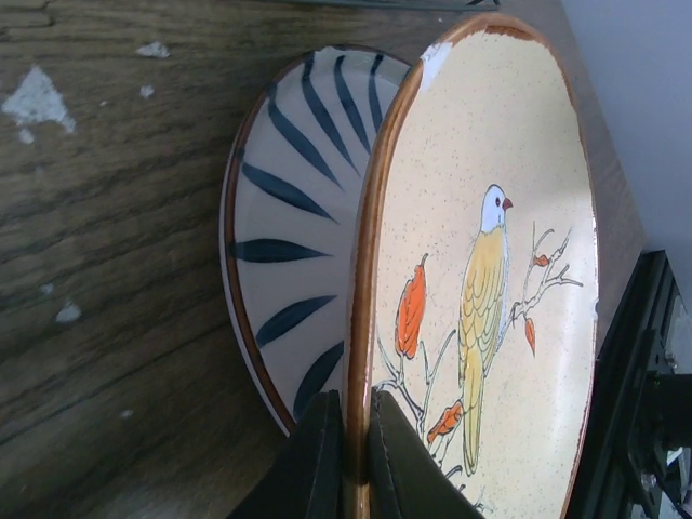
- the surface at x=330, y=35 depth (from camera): 8.1 inches
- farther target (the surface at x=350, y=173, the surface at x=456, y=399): the surface at x=350, y=173
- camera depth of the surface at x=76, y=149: 4.6 inches
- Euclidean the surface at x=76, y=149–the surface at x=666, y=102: 26.1 inches
